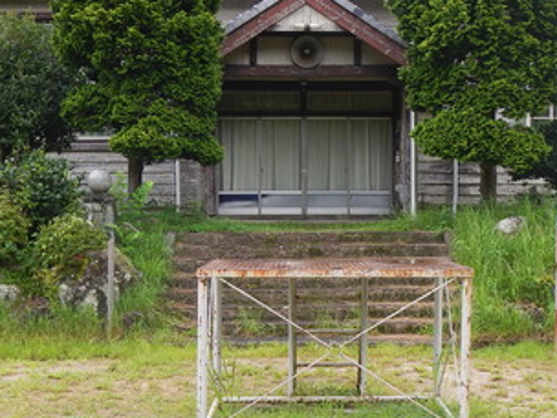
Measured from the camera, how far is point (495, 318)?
9484 mm

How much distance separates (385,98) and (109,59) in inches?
224

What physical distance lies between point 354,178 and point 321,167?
2.01 feet

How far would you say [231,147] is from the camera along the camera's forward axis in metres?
15.4

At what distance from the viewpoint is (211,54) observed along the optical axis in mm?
11690

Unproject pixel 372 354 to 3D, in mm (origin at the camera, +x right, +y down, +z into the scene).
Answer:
(950, 1466, 8642)

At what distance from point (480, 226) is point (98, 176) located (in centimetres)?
481

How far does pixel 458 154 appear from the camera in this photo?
11.3 meters

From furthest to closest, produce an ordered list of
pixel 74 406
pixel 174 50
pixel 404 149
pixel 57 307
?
1. pixel 404 149
2. pixel 174 50
3. pixel 57 307
4. pixel 74 406

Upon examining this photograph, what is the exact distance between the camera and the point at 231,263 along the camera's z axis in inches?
230

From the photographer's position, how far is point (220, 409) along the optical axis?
636cm

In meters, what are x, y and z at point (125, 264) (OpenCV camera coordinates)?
(-1.75, 0.65, 10.10)

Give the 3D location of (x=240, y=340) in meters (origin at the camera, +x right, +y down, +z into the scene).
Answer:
(-0.40, 1.43, 9.42)

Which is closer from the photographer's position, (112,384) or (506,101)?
(112,384)

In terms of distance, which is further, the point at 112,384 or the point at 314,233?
the point at 314,233

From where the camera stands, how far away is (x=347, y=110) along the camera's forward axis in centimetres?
1538

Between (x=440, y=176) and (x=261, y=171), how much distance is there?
10.3 ft

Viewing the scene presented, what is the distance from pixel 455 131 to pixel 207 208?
483 cm

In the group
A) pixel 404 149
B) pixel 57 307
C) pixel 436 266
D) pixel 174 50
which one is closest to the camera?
pixel 436 266

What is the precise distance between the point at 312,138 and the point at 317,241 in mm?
4236

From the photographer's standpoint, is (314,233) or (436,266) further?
(314,233)

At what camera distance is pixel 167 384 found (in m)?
7.49

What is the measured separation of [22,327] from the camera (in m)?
9.41
